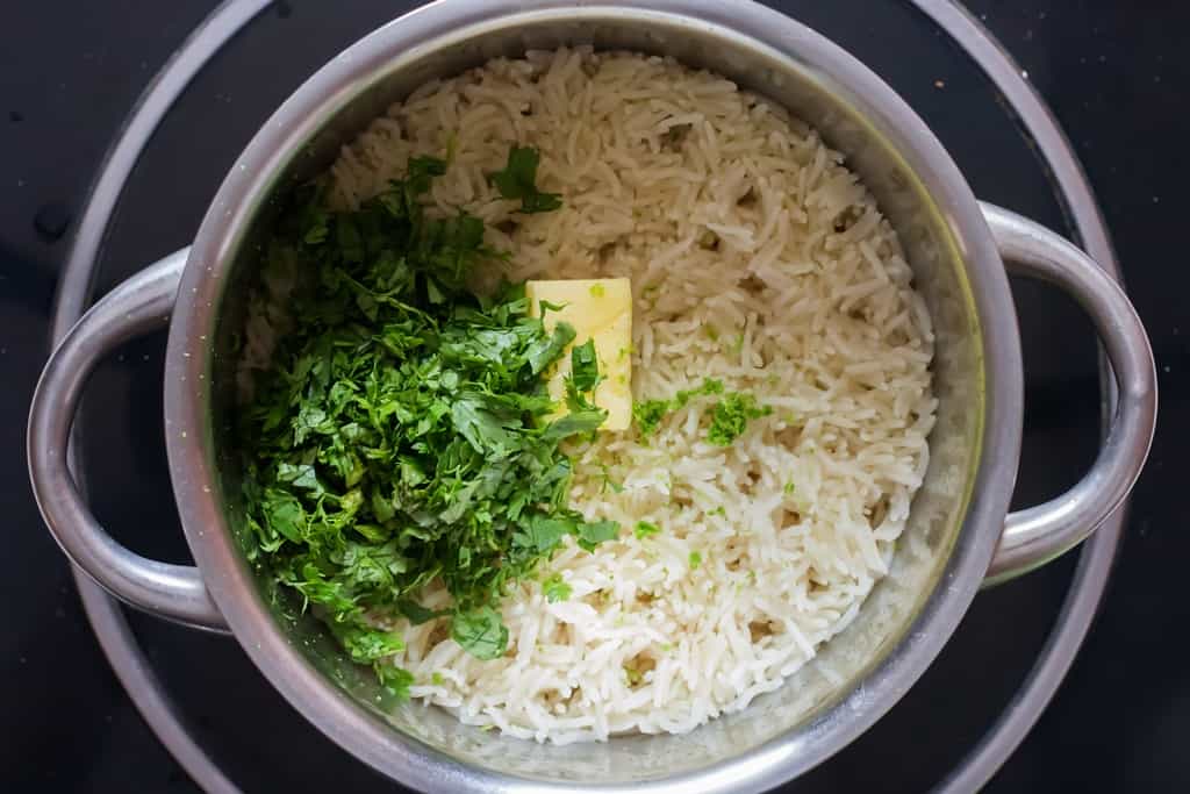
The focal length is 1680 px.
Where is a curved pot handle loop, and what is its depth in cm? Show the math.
Location: (52, 459)
Endpoints: (95, 306), (128, 602)
Size in the image = √((128 − 95)² + (602 − 306)²) = 298 px
Physical size ≈ 5.8 cm
Distance from the camera = focal length × physical size / size in the image = 1680 × 5.8 / 298 = 32.7 cm
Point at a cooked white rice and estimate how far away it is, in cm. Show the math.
Location: (699, 310)
Endpoints: (651, 58), (717, 710)
Size in the image = √((717 − 651)² + (710 − 58)²) = 655 px
Physical size ≈ 14.2 cm
Distance from the camera = focal length × physical size / size in the image = 1680 × 14.2 / 655 = 36.4 cm
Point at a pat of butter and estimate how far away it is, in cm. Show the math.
Location: (597, 326)
Endpoints: (573, 280), (626, 429)
Size in the image = √((626 − 573)² + (429 − 280)²) = 158 px
Physical size ≈ 3.4 cm
Distance from the camera = focal length × physical size / size in the image = 1680 × 3.4 / 158 = 36.2 cm
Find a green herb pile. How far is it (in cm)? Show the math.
Location: (409, 424)
Endpoints: (404, 691), (409, 162)
Size in the image = √((409 − 404)² + (691 − 162)²) = 529 px
Physical size ≈ 11.2 cm
Distance from the camera = focal length × physical size / size in the image = 1680 × 11.2 / 529 = 35.6 cm
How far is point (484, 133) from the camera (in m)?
0.36
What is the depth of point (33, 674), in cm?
38.9
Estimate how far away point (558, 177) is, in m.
0.37
